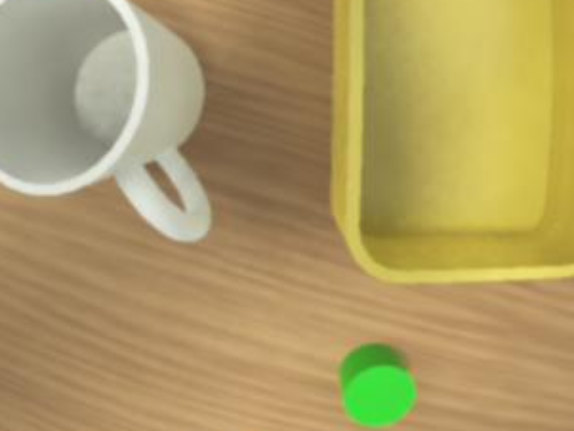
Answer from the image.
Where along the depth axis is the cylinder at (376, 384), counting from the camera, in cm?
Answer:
22.5
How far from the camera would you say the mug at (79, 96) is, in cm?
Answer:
21.5
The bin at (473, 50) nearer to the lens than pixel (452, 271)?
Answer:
no
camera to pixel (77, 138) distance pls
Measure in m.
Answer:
0.204
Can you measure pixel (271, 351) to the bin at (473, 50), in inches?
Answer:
7.4
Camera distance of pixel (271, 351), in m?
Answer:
0.248
